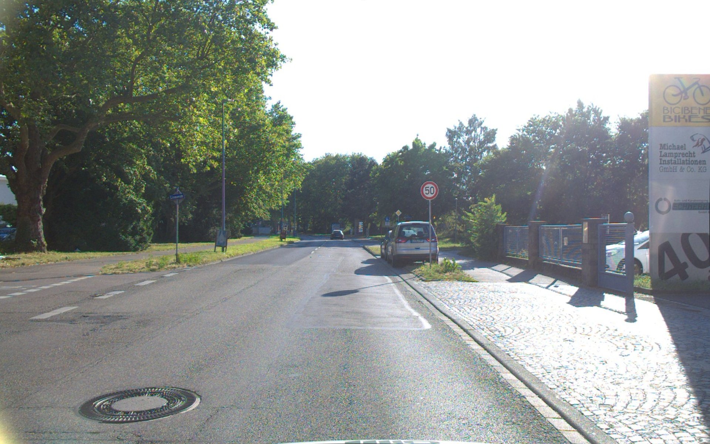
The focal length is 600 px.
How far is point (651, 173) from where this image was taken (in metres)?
14.9

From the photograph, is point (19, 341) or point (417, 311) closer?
point (19, 341)

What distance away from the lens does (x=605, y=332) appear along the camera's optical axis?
8204 mm

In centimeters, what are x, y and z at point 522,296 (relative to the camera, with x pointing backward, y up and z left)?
(-1247, -156, -337)

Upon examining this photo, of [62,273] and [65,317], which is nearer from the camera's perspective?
[65,317]

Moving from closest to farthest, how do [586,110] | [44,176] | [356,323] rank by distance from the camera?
[356,323], [44,176], [586,110]

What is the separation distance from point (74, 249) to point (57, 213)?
2831 millimetres

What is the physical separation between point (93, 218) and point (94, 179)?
2936 mm

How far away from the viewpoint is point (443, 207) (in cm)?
7787

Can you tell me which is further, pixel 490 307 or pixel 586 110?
pixel 586 110

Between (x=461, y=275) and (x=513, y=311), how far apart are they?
266 inches

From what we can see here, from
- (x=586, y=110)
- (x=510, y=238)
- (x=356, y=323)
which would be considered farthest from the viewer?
(x=586, y=110)

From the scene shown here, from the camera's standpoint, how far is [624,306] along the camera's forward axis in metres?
10.6

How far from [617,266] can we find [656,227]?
1781mm

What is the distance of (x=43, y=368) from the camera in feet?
20.6

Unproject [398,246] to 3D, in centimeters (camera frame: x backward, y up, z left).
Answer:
(-2307, -104, -145)

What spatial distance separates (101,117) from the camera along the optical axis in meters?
28.2

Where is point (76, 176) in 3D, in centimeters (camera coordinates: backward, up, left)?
(-3556, 238, 1693)

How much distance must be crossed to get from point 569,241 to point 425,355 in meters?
11.4

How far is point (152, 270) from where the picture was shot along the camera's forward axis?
21.1 metres

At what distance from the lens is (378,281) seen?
55.0 feet

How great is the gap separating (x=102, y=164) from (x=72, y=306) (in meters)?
28.4

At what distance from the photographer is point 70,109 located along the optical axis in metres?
32.4
